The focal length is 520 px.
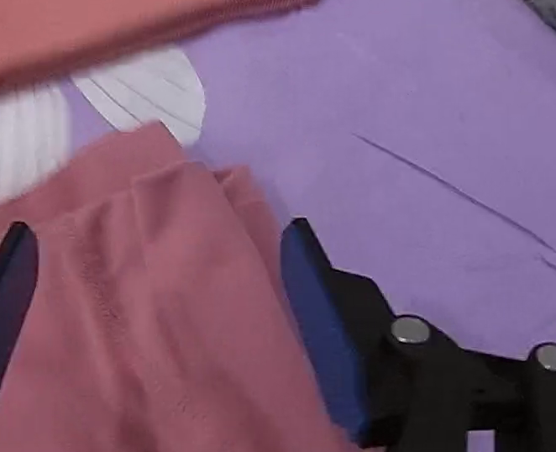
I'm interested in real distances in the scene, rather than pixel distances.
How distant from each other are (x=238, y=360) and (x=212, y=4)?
17.2 cm

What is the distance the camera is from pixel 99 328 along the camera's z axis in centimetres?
17.5

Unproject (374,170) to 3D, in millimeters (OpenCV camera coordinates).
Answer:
(42, -23, 223)

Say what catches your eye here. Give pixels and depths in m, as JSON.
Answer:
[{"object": "pink garment", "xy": [153, 395], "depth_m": 0.173}]

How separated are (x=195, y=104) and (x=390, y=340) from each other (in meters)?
0.168

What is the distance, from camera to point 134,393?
0.171 m

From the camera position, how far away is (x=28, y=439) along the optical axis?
0.514 ft

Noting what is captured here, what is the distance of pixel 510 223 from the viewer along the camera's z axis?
21.8 centimetres

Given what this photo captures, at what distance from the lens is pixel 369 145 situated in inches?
8.97

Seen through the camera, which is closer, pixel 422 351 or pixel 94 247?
pixel 422 351

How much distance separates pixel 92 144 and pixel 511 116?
0.665 ft

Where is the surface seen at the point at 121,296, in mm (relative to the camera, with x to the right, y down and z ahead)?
(-55, 26, 180)

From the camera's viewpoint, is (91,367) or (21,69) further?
(21,69)

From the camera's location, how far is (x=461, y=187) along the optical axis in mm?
223

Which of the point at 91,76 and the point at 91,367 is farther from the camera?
the point at 91,76

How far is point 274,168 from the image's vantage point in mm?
217

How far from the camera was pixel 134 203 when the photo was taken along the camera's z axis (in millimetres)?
191

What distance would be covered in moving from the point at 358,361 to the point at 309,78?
18.3cm
